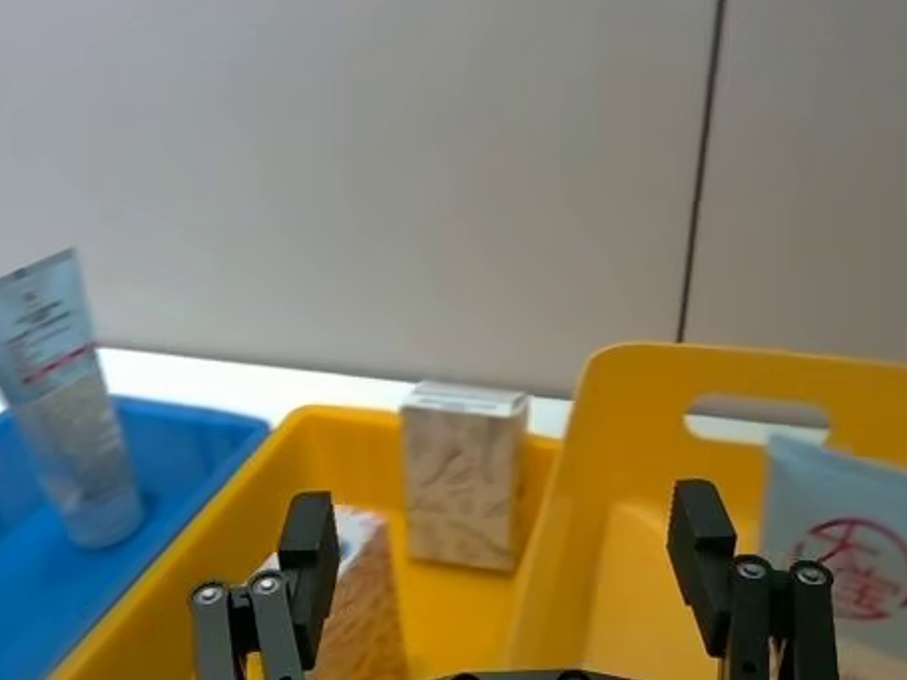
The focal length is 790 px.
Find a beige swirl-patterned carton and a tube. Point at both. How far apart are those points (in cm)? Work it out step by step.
Beige swirl-patterned carton: pixel (463, 433), depth: about 41.8 cm
Tube: pixel (24, 320), depth: about 41.3 cm
Difference in the image plane: about 24.0 cm
Depth difference = 41.8 - 41.3 = 0.5 cm
Straight-line distance = sqrt(difference in the image plane^2 + depth difference^2) = sqrt(24.0^2 + 0.5^2) = 24.0 cm
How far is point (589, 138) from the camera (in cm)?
52.6
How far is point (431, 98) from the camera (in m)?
0.537
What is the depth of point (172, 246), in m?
0.655
